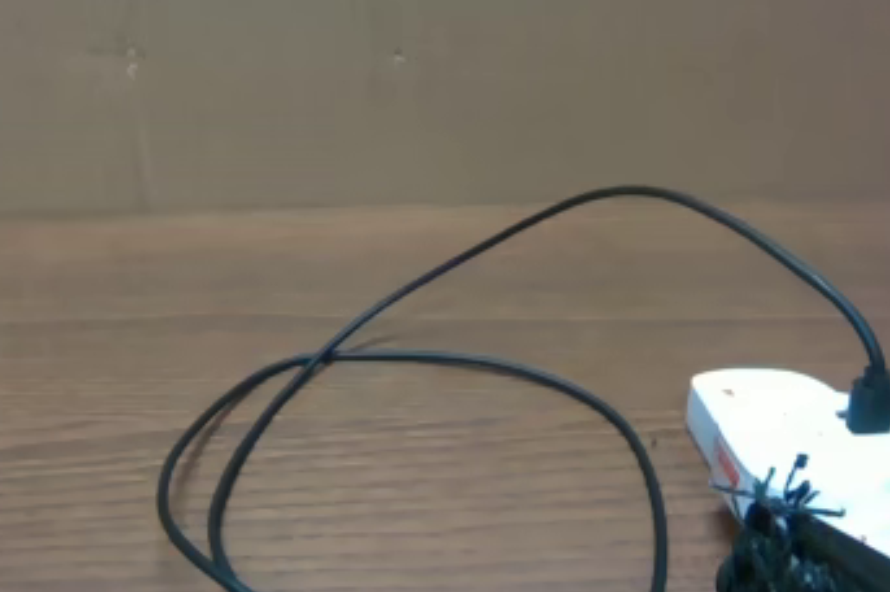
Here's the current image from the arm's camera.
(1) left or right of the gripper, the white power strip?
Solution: right
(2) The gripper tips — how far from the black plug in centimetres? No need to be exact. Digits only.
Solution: 27
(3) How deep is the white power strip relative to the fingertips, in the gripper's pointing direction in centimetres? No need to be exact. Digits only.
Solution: 19
